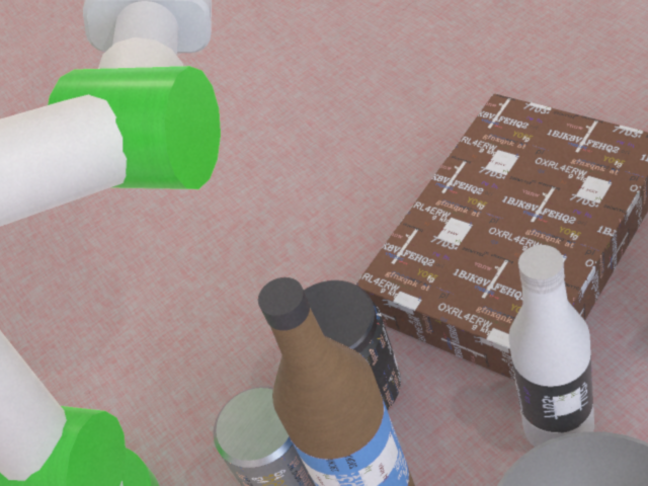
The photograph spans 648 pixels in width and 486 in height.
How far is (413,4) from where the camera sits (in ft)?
4.123

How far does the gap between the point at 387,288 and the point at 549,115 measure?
0.261 m

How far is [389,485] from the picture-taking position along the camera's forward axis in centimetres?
75.8

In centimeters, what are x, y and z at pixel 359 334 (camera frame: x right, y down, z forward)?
(3.0, 7.6, 80.4)

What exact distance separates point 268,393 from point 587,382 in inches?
10.05

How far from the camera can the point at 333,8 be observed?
4.240 feet

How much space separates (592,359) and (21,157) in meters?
0.528

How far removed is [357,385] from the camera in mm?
673

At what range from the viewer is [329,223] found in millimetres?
1050

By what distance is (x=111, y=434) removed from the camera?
0.803 meters

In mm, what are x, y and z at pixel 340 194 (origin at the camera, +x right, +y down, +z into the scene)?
(19, -54, 1073)

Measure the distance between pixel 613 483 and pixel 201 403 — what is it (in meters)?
0.389

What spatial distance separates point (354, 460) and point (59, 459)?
0.233m

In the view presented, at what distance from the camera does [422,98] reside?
1140 millimetres

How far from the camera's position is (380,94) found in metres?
1.162

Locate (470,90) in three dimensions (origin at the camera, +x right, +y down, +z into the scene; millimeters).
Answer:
(171, -178, 1129)

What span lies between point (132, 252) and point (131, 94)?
44.9 cm

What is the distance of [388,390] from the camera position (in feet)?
2.838
